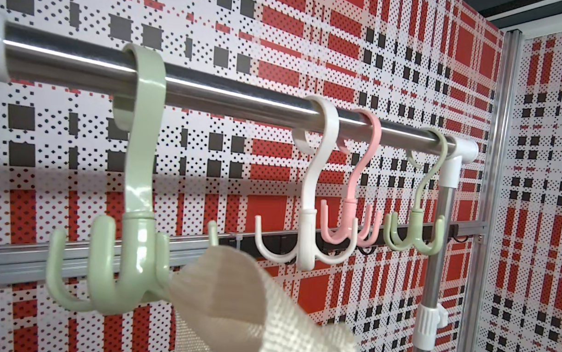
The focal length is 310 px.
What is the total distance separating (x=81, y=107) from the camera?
36.6 centimetres

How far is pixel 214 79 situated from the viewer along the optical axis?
20.2 centimetres

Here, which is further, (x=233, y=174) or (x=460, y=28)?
(x=460, y=28)

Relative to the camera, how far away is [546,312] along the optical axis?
0.674 metres

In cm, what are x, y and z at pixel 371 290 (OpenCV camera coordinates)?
(20.0, 23.5, 64.5)

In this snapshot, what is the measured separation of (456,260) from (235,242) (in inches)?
26.20

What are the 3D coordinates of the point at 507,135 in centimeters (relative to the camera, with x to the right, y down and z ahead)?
(62.0, -10.5, 78.8)

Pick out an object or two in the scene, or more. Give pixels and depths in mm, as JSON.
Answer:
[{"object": "green hook", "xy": [134, 240], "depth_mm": 161}]

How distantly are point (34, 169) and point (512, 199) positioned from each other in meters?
0.968

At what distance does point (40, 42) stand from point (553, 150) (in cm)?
94.8

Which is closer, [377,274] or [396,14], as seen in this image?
[396,14]

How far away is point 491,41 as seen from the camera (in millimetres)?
765

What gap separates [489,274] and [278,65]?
795 millimetres

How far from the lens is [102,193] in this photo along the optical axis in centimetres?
38.2

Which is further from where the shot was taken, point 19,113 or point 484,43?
point 484,43

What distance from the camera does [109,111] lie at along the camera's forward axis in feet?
1.239

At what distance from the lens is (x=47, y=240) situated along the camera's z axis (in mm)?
363

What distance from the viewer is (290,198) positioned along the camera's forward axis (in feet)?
1.663
